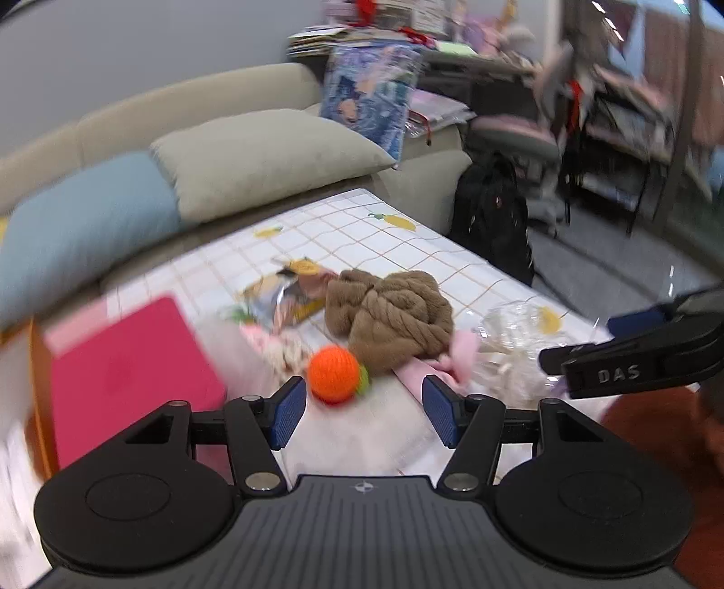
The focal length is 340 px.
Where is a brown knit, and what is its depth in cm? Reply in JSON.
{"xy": [392, 313], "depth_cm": 29.9}
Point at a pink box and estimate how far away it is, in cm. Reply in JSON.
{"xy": [127, 376], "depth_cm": 16.3}
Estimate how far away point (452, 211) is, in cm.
93.7
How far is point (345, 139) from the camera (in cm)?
63.7
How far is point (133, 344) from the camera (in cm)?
18.2
